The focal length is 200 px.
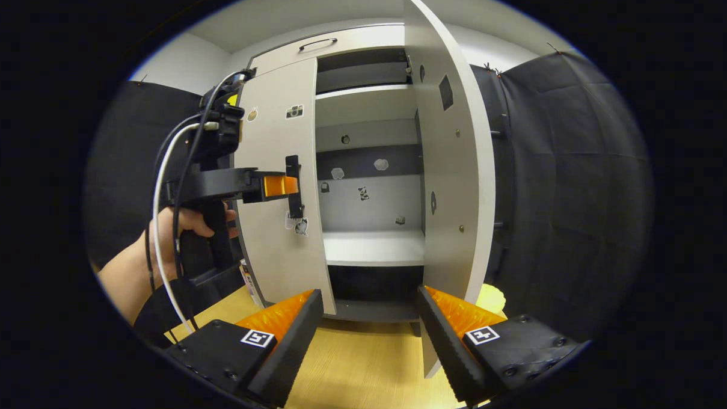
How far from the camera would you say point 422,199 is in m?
0.601

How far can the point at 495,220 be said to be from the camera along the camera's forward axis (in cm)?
74.5

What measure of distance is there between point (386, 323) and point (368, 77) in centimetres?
95.1

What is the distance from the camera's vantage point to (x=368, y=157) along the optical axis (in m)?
0.649

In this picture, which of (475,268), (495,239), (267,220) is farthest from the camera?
(495,239)

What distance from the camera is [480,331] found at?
5.9 centimetres

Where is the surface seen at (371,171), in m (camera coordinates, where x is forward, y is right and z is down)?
(0.656, 0.027, -0.131)

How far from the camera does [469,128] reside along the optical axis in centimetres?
11.9

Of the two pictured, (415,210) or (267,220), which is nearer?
(267,220)

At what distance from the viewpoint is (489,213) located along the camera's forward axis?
11.7 cm

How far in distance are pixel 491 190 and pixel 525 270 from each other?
36.13 inches

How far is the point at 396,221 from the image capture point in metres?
0.670

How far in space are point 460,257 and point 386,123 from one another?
1.949 ft

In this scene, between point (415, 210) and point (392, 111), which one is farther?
point (415, 210)

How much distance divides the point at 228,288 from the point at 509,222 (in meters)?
1.593

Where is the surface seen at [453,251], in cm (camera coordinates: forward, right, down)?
(18.5, 9.6, 5.7)

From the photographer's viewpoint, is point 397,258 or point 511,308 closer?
point 397,258

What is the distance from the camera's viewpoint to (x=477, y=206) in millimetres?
122

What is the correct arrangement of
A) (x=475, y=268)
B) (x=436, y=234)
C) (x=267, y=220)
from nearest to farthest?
(x=475, y=268)
(x=436, y=234)
(x=267, y=220)

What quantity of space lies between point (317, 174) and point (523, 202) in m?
0.910

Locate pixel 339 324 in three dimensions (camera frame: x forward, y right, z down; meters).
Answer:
(0.526, -0.084, 0.457)

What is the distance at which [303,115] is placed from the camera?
1.083 ft

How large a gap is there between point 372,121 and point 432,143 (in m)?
0.427
